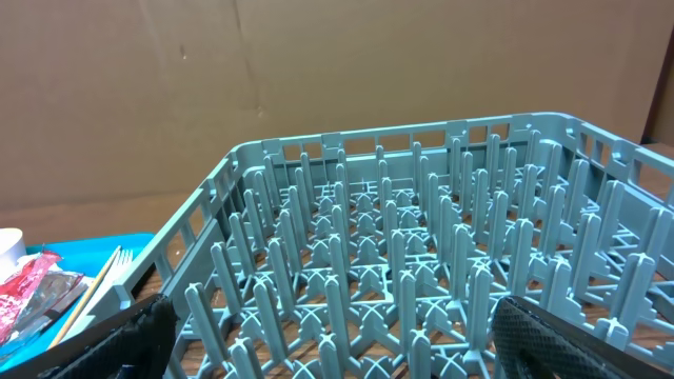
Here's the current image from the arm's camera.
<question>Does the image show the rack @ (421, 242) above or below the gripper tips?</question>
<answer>The rack @ (421, 242) appears above the gripper tips in the image.</answer>
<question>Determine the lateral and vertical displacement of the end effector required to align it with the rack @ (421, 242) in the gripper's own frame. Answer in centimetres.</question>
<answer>Move 10.0 cm right and 15.1 cm down.</answer>
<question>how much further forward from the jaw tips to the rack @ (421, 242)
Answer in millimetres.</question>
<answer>That'd be 263 mm.</answer>
